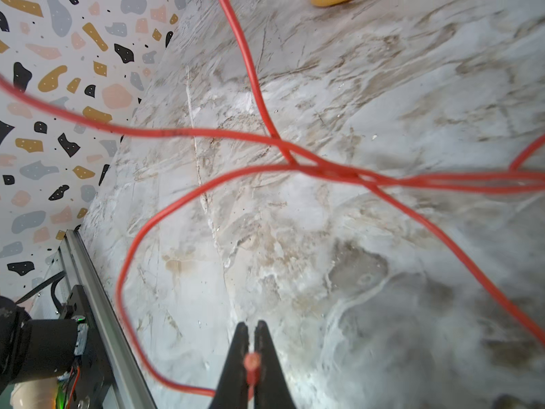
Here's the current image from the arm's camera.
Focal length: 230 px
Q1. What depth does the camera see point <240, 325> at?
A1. 3.6 in

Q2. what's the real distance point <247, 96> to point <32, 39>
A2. 18.5 in

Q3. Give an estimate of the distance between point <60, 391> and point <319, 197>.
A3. 15.8 in

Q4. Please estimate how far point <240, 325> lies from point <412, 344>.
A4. 3.7 in

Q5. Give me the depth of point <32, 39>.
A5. 15.2 in

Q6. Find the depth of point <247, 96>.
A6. 10.5 in

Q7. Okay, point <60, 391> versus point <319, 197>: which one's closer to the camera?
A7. point <319, 197>

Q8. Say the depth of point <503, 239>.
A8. 4.7 in

